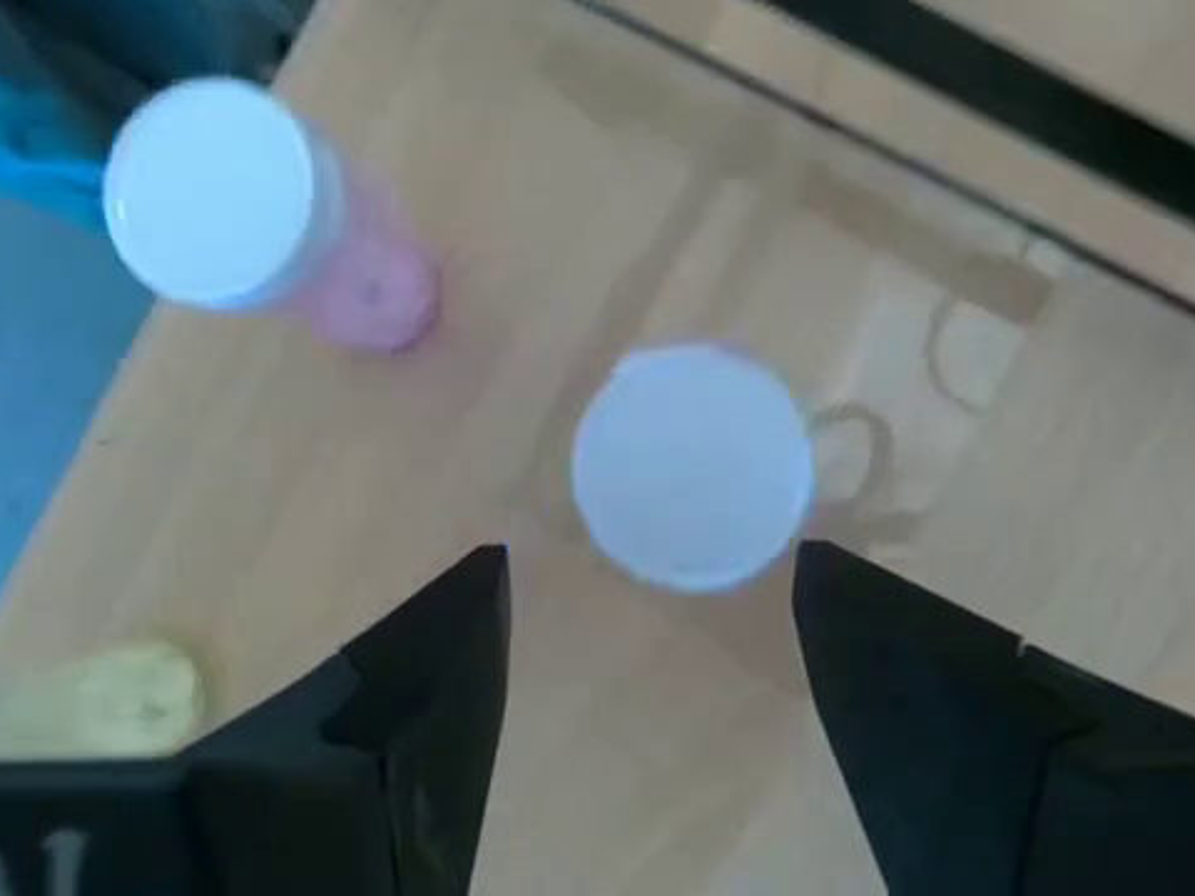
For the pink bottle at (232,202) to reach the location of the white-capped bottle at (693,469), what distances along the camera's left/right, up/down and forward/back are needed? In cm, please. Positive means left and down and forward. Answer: (-5.2, 3.0, -0.8)
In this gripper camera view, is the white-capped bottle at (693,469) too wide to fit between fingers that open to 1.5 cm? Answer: yep
